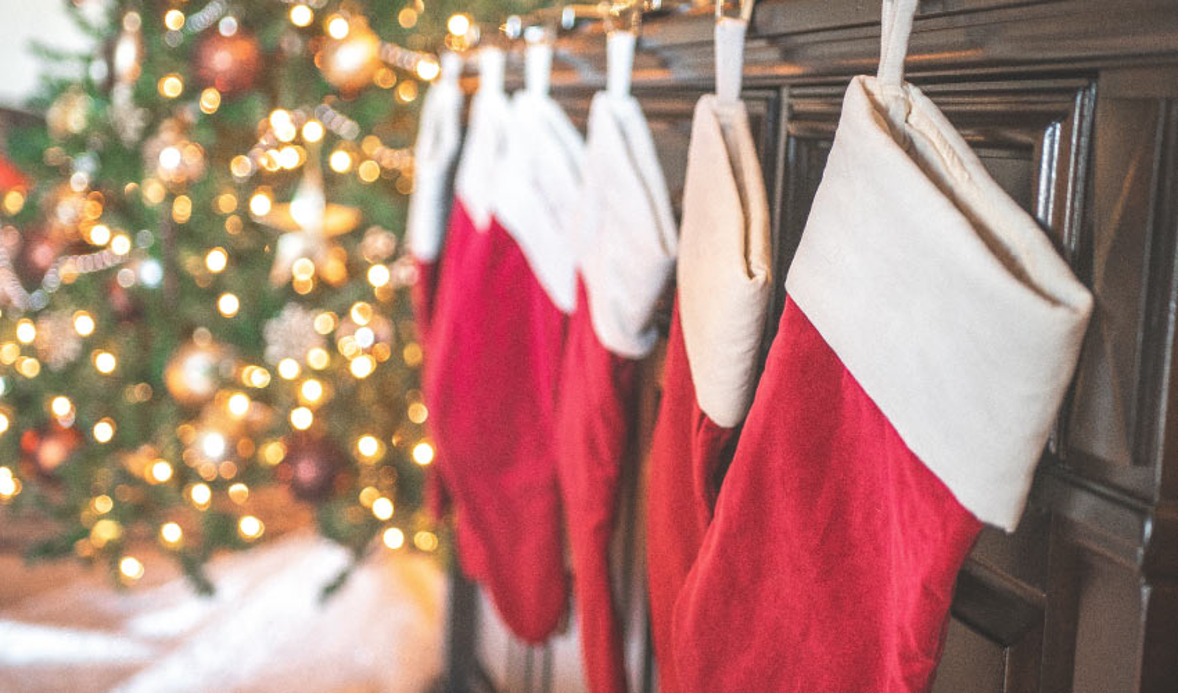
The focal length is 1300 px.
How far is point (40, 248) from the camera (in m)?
1.497
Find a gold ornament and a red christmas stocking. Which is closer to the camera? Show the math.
Gold ornament: pixel (309, 230), depth ≈ 139.8 cm
Red christmas stocking: pixel (512, 362), depth ≈ 109.1 cm
Depths: 109.1 < 139.8
Closer to the camera: red christmas stocking
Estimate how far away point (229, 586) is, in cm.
160.4
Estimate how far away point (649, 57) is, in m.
0.887
